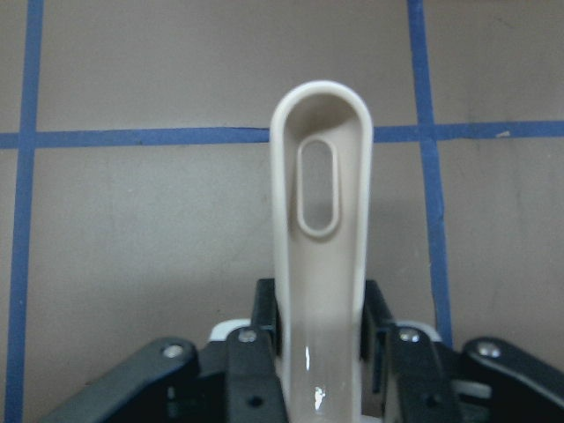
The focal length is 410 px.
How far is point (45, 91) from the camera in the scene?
255 millimetres

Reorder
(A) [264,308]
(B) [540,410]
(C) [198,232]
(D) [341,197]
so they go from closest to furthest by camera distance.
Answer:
1. (B) [540,410]
2. (A) [264,308]
3. (D) [341,197]
4. (C) [198,232]

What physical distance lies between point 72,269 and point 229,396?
0.193 m

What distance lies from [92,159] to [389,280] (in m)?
0.191

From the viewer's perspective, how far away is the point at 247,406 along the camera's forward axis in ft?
0.261

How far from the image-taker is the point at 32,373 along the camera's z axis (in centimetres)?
22.8

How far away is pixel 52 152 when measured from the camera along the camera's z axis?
0.818 feet

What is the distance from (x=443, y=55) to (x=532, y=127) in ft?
0.226

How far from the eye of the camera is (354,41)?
256mm

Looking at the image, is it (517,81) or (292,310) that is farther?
(517,81)

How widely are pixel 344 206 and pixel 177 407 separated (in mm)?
86

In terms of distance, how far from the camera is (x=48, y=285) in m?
0.237

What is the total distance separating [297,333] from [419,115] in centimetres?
15.8

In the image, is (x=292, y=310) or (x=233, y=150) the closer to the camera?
(x=292, y=310)

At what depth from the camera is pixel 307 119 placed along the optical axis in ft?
0.475

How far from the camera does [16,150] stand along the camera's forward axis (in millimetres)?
250

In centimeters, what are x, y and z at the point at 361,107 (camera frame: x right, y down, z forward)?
(2.6, -3.5, 13.9)

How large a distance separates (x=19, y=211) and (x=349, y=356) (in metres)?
0.212

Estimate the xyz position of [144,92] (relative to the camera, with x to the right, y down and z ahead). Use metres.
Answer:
(-0.088, -0.073, 0.254)

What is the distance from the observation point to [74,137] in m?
0.249

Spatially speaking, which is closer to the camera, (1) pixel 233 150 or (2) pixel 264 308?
(2) pixel 264 308

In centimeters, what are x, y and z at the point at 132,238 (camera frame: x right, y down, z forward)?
(-9.0, 1.6, 24.1)

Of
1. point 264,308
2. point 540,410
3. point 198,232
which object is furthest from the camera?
point 198,232
